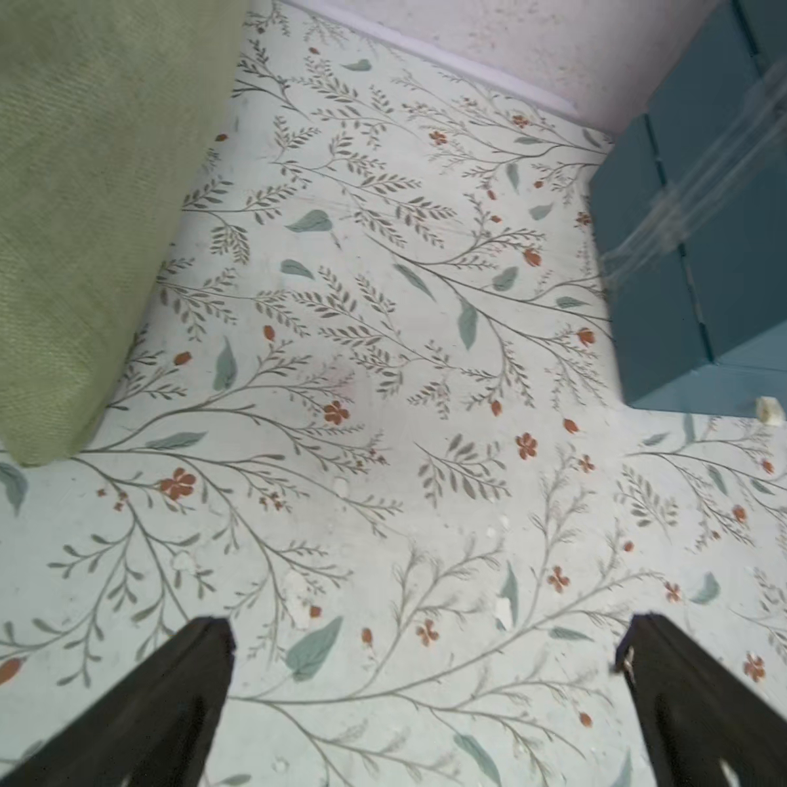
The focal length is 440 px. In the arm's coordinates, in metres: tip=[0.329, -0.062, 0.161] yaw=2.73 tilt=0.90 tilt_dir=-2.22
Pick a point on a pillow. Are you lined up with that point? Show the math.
Pillow: at (31, 116)
Spot straight below the gripper: (358, 609)
Gap right in the image ≈ -0.132 m
Gap up in the image ≈ 0.147 m
Image right, in the arm's axes = (cos(yaw), sin(yaw)) = (cos(2.73), sin(2.73)) = (-0.916, 0.400)
Image up, in the arm's axes = (-sin(yaw), cos(yaw)) = (-0.400, -0.916)
Move = gap right × image right + gap up × image up = -0.132 × (-0.916, 0.400) + 0.147 × (-0.400, -0.916) = (0.062, -0.187) m
Goal = tip + move = (0.329, -0.062) + (0.062, -0.187) = (0.391, -0.249) m
Distance to move = √(0.062² + (-0.187)²) = 0.197 m
Lined up (within 0.02 m)? 0.197 ≥ 0.02, so no
